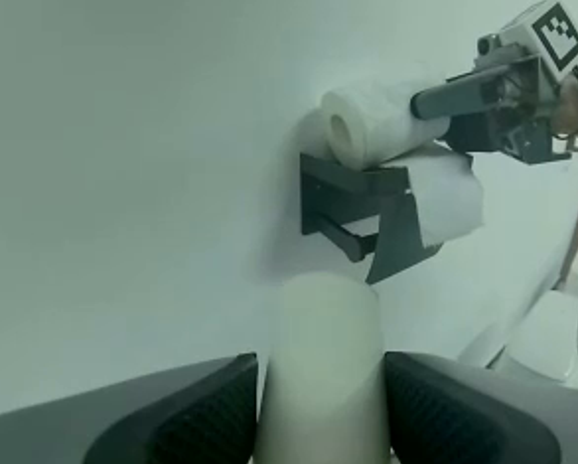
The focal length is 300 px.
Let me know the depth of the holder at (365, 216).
36.2 cm.
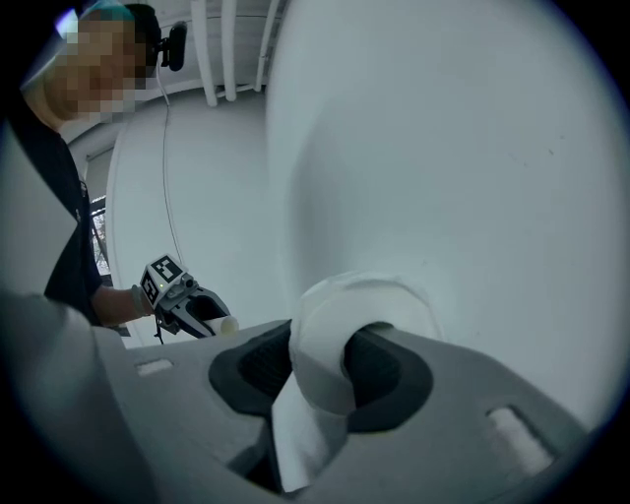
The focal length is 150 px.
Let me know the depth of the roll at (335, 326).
9.0 cm.
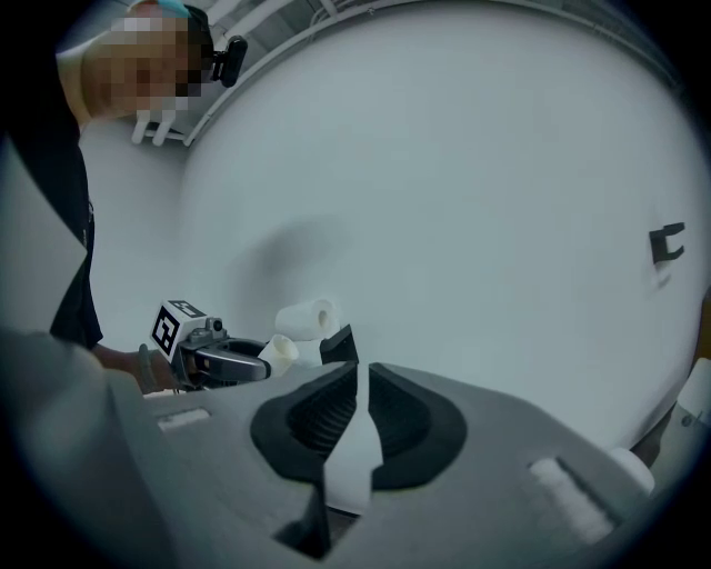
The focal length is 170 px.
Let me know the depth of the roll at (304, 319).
33.6 cm.
